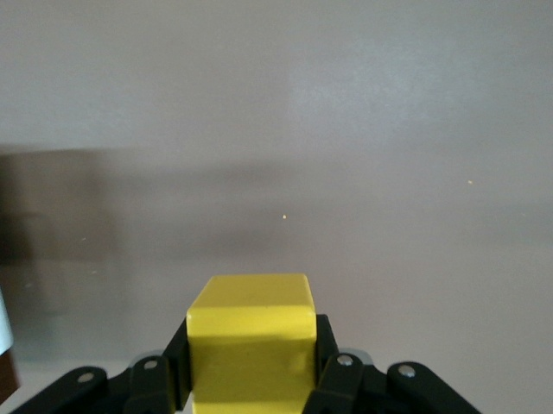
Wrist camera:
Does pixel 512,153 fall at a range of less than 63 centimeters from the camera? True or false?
True.
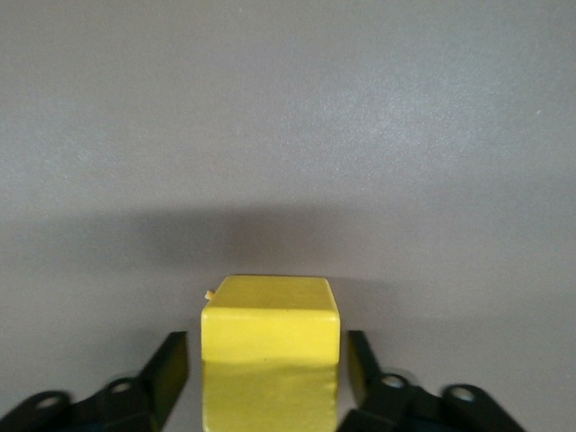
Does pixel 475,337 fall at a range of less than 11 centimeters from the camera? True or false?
False.
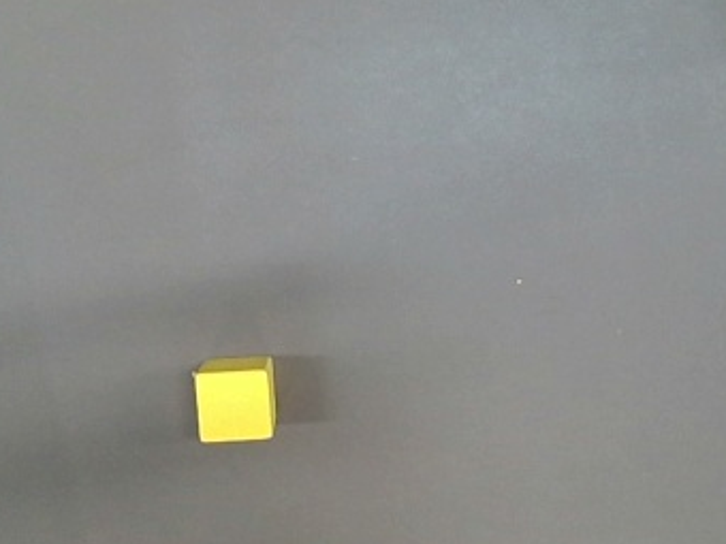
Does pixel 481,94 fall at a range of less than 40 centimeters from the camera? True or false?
False.
